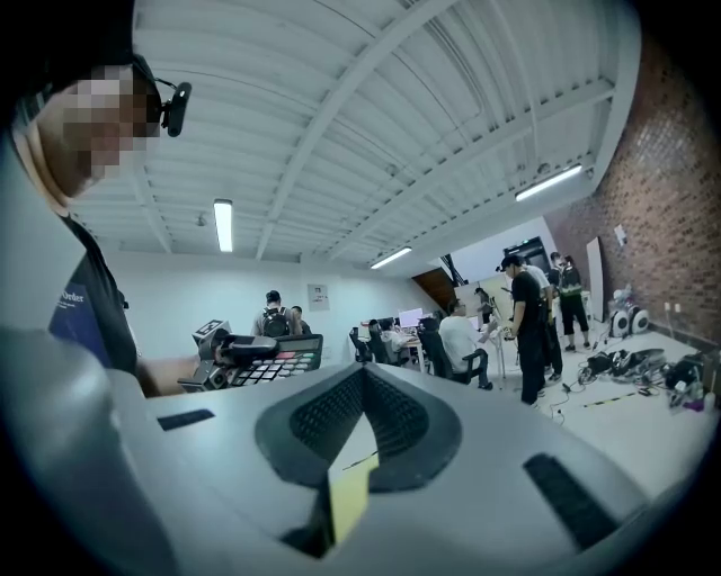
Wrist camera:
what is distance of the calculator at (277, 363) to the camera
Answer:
Approximately 0.23 m
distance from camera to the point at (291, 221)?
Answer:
Approximately 2.51 m
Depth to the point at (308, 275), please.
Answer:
Approximately 3.66 m
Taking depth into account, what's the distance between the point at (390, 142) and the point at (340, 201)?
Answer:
Approximately 1.07 m
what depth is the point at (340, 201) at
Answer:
Approximately 2.29 m
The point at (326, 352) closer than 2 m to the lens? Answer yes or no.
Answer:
No
